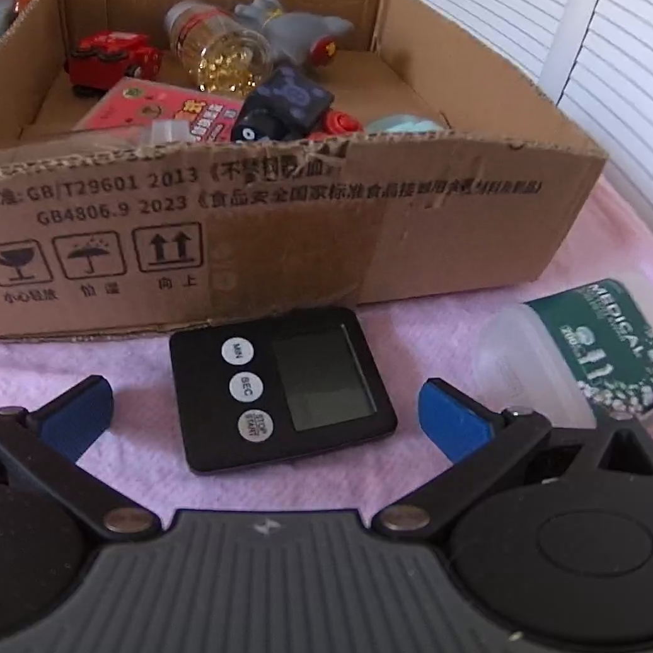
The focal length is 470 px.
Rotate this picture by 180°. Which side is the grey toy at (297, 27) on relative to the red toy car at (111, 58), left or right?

left

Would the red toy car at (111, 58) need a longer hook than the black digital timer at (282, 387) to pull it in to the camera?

yes

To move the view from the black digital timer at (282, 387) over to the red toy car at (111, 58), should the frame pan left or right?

left

